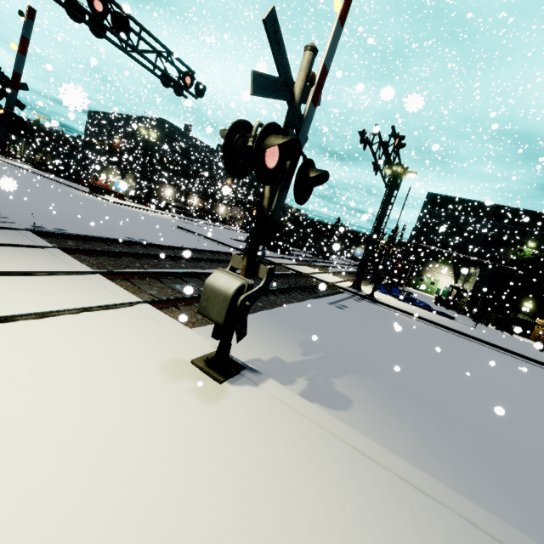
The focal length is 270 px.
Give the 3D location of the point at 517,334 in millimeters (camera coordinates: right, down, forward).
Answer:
(21863, 5570, 24250)

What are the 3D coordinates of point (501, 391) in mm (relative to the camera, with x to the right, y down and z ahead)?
(7336, 3825, 8711)

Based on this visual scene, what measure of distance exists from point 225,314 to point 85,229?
1369cm

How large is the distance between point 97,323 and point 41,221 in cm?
1131

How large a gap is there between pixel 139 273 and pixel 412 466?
806 cm

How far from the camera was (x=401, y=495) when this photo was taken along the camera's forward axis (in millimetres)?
3219

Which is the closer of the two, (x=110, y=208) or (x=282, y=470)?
(x=282, y=470)

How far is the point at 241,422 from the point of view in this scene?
3.57 m

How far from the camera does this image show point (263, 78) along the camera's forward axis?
135 inches

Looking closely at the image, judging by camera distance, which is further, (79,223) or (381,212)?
(381,212)

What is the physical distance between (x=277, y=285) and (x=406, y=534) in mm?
11653

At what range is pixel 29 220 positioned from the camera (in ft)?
39.7

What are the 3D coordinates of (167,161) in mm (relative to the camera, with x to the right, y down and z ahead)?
(-19248, -20348, 50281)

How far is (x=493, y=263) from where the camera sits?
3762 cm

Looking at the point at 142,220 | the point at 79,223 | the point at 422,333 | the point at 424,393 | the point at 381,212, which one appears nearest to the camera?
the point at 424,393

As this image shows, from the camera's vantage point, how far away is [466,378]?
8.91m

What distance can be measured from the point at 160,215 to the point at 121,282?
106ft

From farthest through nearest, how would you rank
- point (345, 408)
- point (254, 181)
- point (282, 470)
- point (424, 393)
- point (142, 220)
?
1. point (254, 181)
2. point (142, 220)
3. point (424, 393)
4. point (345, 408)
5. point (282, 470)

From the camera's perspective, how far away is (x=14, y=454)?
7.84ft

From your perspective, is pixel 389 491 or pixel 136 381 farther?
pixel 136 381

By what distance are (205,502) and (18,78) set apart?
580 inches

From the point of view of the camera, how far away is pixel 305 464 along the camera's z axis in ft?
10.6

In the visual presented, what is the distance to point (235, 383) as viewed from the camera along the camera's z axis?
4.37 m
